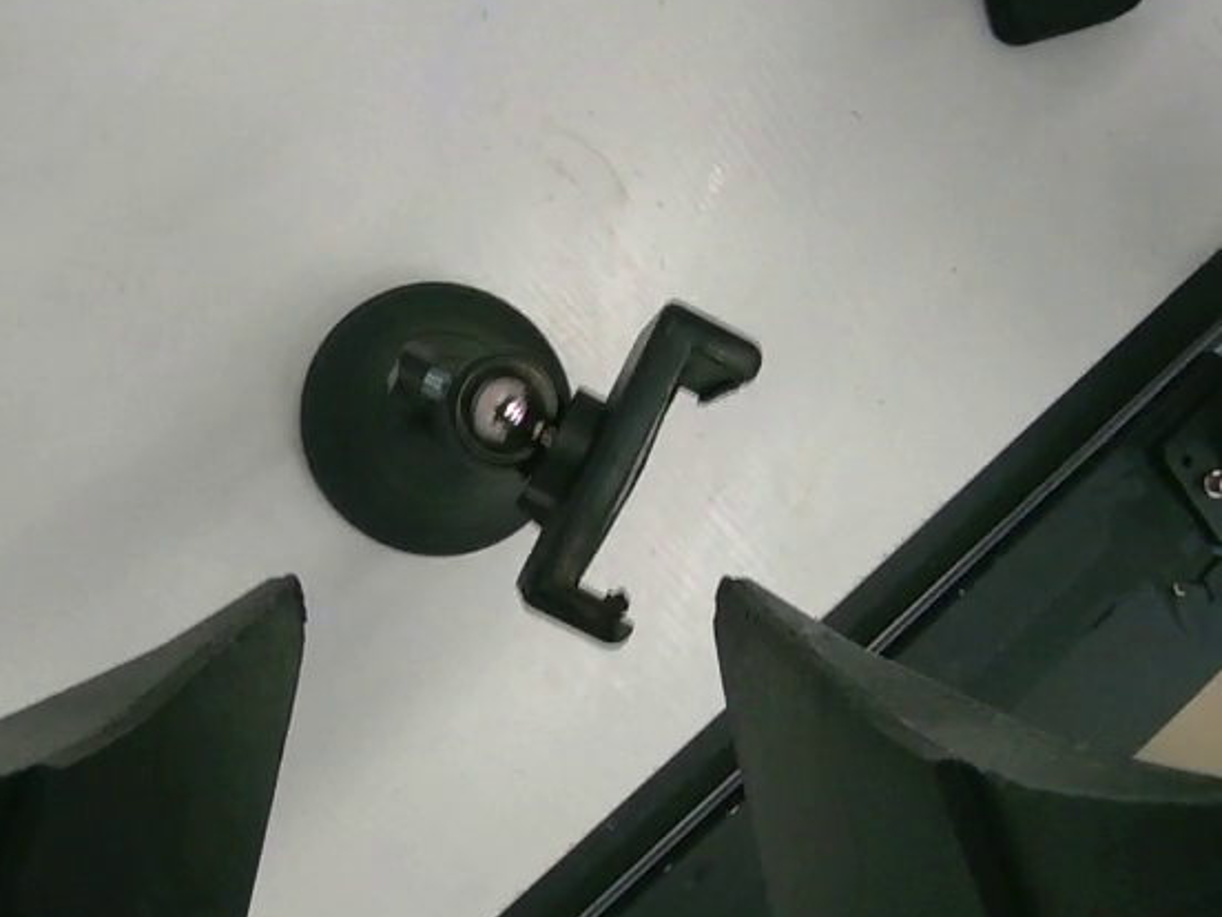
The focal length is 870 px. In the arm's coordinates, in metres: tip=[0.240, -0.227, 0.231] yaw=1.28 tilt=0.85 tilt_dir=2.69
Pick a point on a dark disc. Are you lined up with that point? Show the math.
Dark disc: at (384, 459)
Spot straight below the gripper: (418, 514)
Offset right in the image ≈ -0.014 m
Offset up in the image ≈ 0.023 m
Image right, in the arm's axes = (cos(yaw), sin(yaw)) = (cos(1.28), sin(1.28)) = (0.287, 0.958)
Image up, in the arm's axes = (-sin(yaw), cos(yaw)) = (-0.958, 0.287)
Move = offset right · image right + offset up · image up = -0.014 · (0.287, 0.958) + 0.023 · (-0.958, 0.287) = (-0.026, -0.007) m
Goal = tip + move = (0.240, -0.227) + (-0.026, -0.007) = (0.214, -0.234) m
Length of the move = √((-0.026)² + (-0.007)²) = 0.027 m
Lined up (within 0.02 m)? 0.027 ≥ 0.02, so no
